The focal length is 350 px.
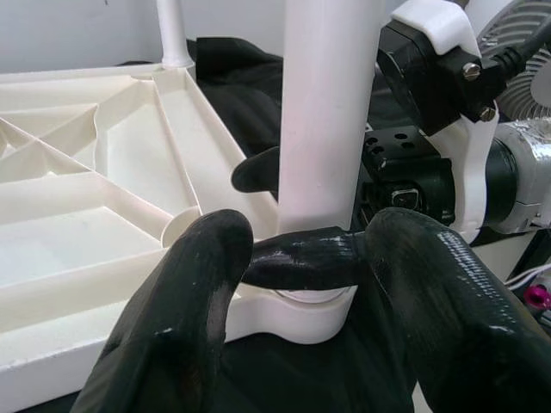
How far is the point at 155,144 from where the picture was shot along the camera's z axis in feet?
1.064

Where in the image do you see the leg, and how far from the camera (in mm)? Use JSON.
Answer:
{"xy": [322, 113], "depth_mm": 140}

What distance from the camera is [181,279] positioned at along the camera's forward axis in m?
0.065

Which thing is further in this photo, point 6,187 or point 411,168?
point 6,187

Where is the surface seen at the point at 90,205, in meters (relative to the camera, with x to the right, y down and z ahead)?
(-0.132, -0.002, 0.247)

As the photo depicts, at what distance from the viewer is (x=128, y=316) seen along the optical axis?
0.063 m

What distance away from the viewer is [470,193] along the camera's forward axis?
0.517 feet

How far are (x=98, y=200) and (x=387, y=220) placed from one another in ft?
0.732

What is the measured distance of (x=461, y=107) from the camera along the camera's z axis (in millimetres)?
131

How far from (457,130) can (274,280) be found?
102 mm

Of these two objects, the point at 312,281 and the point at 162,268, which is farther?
the point at 312,281

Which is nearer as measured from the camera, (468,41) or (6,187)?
(468,41)

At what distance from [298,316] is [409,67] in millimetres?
136

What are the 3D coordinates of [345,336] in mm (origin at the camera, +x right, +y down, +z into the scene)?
(42, 80, 217)

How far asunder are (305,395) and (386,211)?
131 millimetres

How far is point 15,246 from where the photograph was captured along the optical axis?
217 millimetres

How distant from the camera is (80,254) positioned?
212mm

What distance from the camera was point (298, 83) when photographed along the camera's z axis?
140 mm
